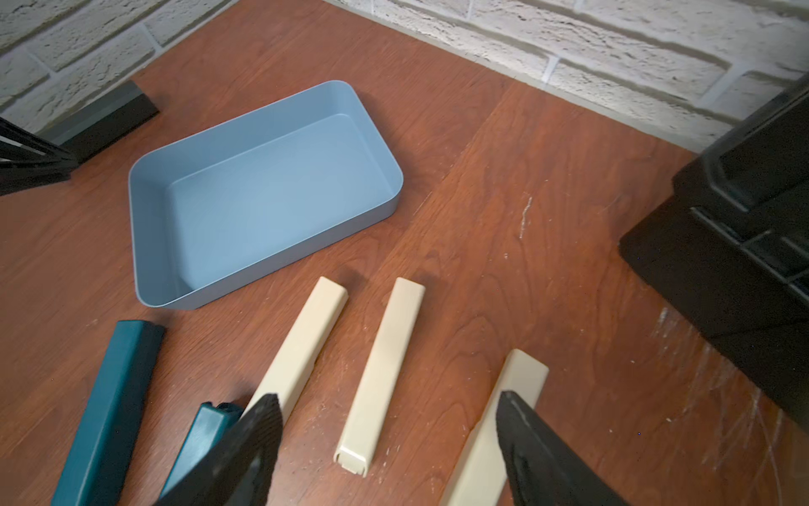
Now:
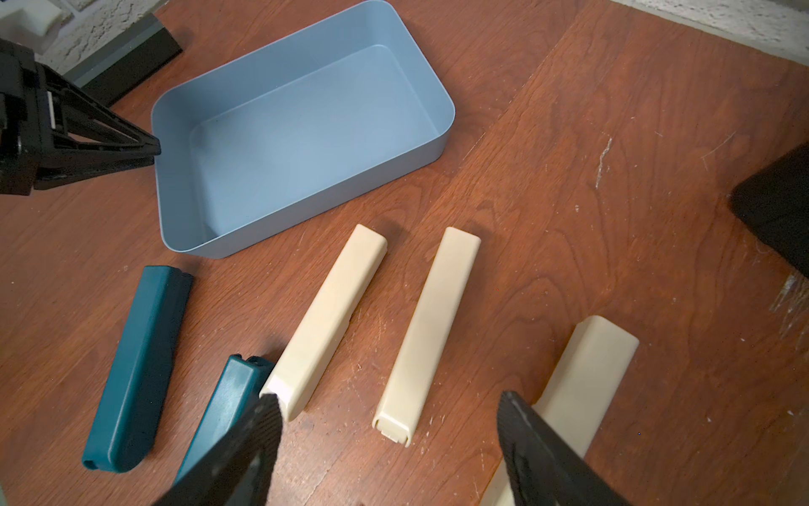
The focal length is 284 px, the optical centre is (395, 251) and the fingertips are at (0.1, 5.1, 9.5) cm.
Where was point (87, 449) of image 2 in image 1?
out of view
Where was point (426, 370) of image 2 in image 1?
[381, 404]
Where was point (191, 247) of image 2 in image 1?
[167, 302]
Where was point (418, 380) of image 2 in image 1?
[374, 413]
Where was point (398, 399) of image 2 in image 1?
[356, 433]
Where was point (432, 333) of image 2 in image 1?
[386, 370]
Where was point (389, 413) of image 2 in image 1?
[348, 446]
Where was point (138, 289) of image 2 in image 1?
[110, 344]
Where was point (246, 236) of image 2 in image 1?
[220, 289]
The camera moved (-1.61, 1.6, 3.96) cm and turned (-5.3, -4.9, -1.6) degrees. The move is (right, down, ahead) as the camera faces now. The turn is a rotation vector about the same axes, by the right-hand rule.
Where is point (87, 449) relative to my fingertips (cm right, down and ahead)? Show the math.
In image 1: out of view, so can't triangulate
Depth ≈ 20.1 cm
Right of the camera ≈ -21.9 cm
Down from the camera ≈ 13.2 cm
Offset = (right, down, depth) − fingertips = (-21.9, 13.2, 20.1) − (0.1, 5.1, 9.5) = (-22.0, 8.1, 10.6) cm
Between the fingers? no
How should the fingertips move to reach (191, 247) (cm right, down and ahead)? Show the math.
In image 1: (167, 302)
Lens distortion: small, but non-square pixels can throw off triangulation
Depth ≈ 25.7 cm
Right of the camera = (x − centre x) × depth / focal length = (191 − 395) × 25.7 / 284 = -18.5 cm
Down from the camera = (y − centre y) × depth / focal length = (247 − 251) × 25.7 / 284 = -0.4 cm
Offset = (right, down, depth) − fingertips = (-18.5, -0.4, 25.7) − (0.1, 5.1, 9.5) = (-18.6, -5.5, 16.2) cm
Between the fingers? no
